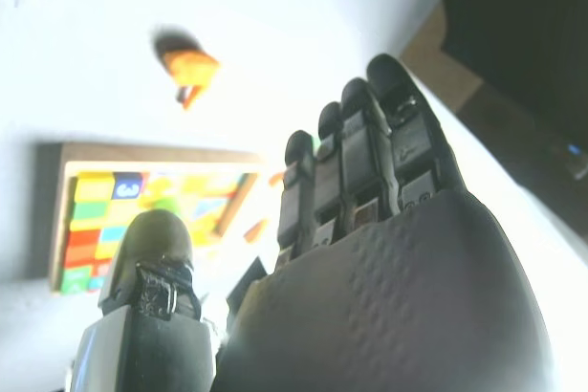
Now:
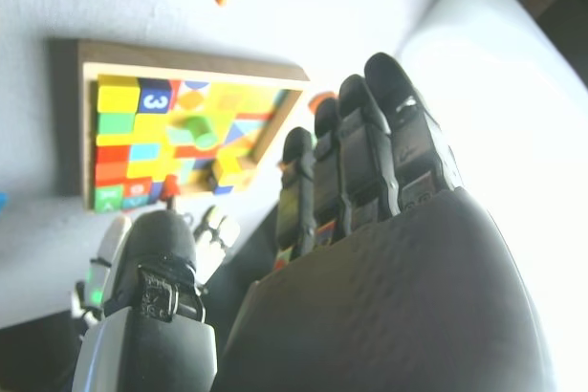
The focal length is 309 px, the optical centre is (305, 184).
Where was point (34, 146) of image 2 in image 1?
[10, 233]
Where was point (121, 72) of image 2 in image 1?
[99, 168]
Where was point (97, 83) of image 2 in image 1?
[76, 178]
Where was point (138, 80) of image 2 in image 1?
[113, 174]
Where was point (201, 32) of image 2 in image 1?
[170, 131]
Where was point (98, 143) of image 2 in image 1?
[72, 229]
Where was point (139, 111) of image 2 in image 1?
[112, 198]
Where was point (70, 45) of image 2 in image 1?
[55, 148]
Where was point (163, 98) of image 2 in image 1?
[134, 186]
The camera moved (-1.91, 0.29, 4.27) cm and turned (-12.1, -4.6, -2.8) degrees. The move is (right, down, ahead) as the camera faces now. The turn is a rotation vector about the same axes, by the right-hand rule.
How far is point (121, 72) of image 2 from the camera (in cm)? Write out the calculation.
In image 1: (99, 168)
Lens distortion: small
Corrected for the turn = (99, 168) rotated by (12.1, 4.6, 2.8) degrees = (129, 94)
Disparity in y = 94 - 72 = 22 px
Pixels from centre = 94 - 184 = -90 px
Depth = (focal length * move down - pixels from centre * move ahead) / disparity = (309 * 0.29 - (-90) * 4.27) / 22 = (89.61 - (-384.3)) / 22 = 473.91 / 22 = 21.5 cm
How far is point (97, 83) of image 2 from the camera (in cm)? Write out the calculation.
In image 1: (76, 178)
Lens distortion: small
Corrected for the turn = (76, 178) rotated by (12.1, 4.6, 2.8) degrees = (108, 103)
Disparity in y = 103 - 83 = 20 px
Pixels from centre = 103 - 184 = -81 px
Depth = (focal length * move down - pixels from centre * move ahead) / disparity = (309 * 0.29 - (-81) * 4.27) / 20 = (89.61 - (-345.87)) / 20 = 435.48 / 20 = 21.8 cm
